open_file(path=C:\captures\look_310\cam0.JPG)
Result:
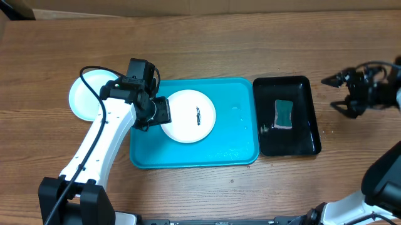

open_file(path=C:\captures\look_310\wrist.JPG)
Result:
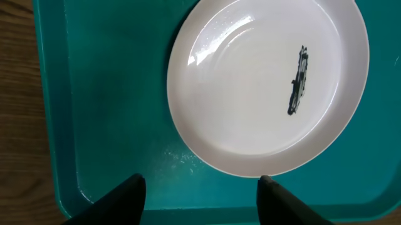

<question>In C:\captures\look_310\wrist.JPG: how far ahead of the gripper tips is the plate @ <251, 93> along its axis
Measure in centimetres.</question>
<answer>11.1cm</answer>
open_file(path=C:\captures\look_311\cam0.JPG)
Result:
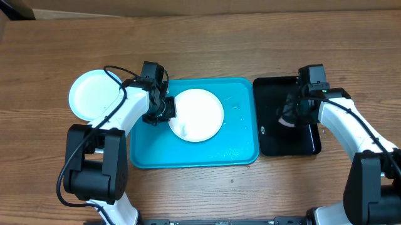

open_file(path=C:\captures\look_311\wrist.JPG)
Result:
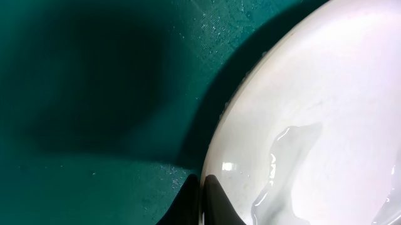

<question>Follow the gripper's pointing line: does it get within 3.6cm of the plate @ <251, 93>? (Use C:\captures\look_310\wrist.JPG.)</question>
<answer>no</answer>
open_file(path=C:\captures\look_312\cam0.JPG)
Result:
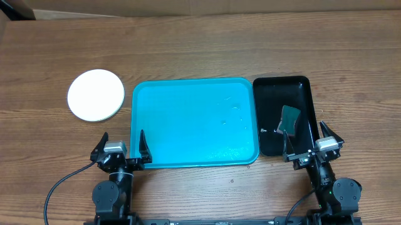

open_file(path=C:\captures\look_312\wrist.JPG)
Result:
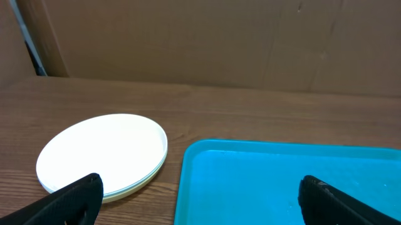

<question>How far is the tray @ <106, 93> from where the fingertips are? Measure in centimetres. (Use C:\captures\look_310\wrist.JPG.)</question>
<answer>12.7cm</answer>
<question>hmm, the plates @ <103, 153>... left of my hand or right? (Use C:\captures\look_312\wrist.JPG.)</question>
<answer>left</answer>
